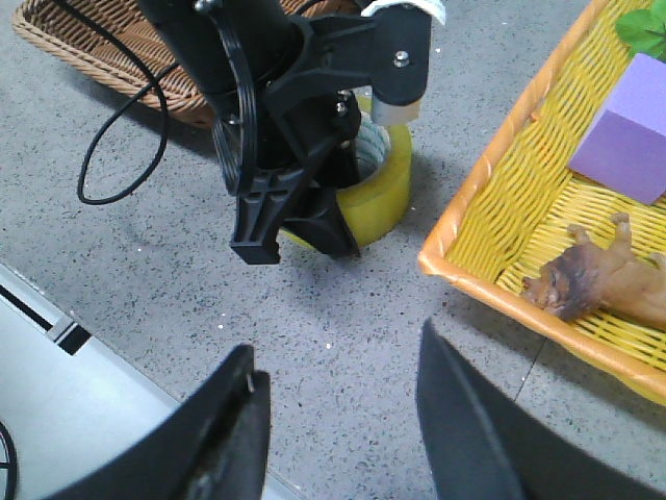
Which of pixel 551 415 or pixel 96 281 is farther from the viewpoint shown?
pixel 96 281

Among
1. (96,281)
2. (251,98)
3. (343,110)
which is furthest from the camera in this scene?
(96,281)

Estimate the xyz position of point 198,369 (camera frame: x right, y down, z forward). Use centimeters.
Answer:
(-8.3, 8.2, 32.3)

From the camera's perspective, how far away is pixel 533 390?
29.6cm

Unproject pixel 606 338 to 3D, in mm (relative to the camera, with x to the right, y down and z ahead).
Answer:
(161, 58, 302)

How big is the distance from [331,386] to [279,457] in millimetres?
49

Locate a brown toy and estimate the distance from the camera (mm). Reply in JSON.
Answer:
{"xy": [603, 276], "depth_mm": 287}

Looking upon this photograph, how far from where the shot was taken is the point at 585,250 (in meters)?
0.297

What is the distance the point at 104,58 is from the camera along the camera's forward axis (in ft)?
1.628

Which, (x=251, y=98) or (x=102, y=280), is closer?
(x=251, y=98)

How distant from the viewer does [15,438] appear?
1152mm

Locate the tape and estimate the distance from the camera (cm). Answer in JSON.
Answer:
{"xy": [383, 199], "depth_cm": 33.4}

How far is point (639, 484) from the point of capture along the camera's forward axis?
0.061 metres

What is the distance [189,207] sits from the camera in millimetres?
399

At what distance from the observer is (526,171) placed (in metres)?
0.335

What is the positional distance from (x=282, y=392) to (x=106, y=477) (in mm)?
250

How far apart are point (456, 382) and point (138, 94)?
352mm

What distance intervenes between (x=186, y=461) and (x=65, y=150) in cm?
44.6

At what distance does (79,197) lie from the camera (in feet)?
1.346
